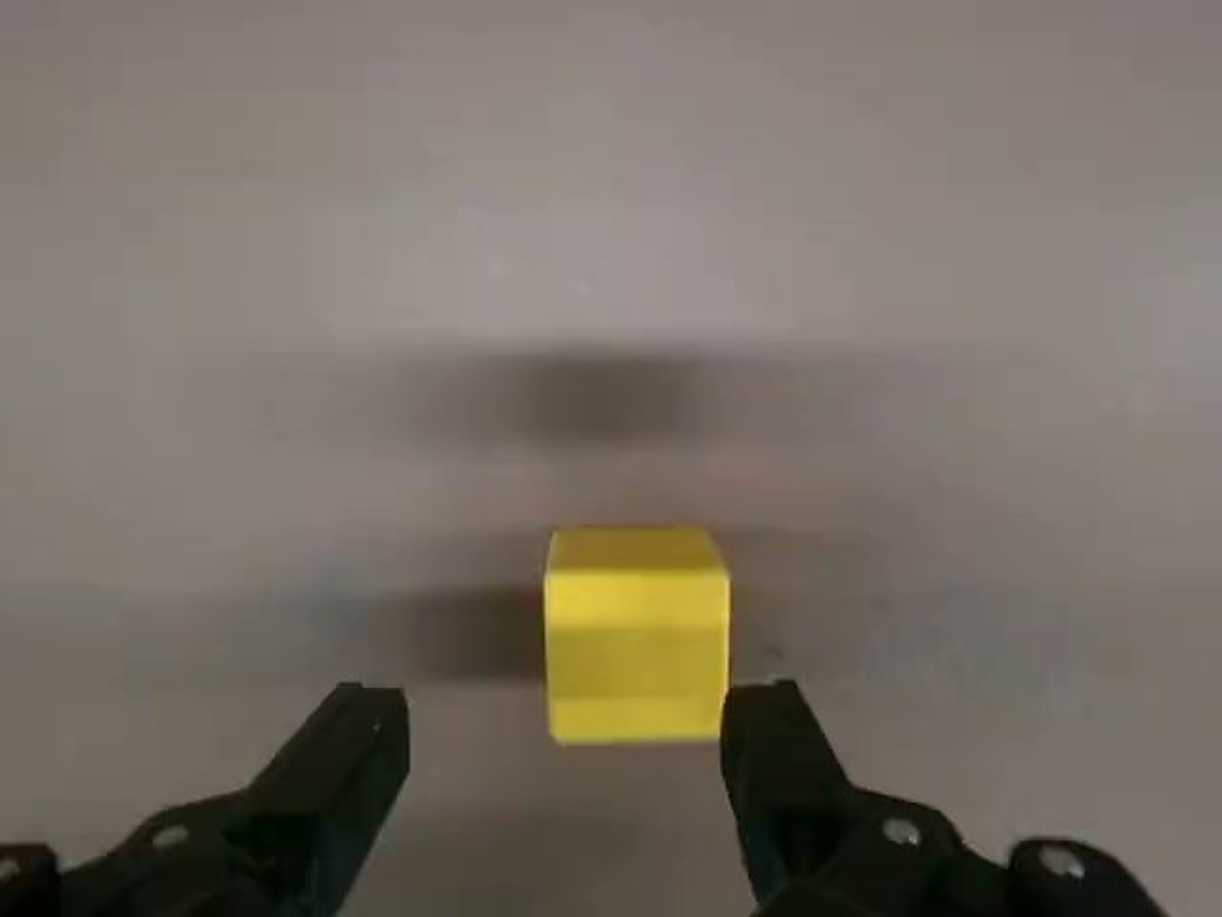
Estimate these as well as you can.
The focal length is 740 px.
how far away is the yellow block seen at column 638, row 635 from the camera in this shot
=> 7.8 inches
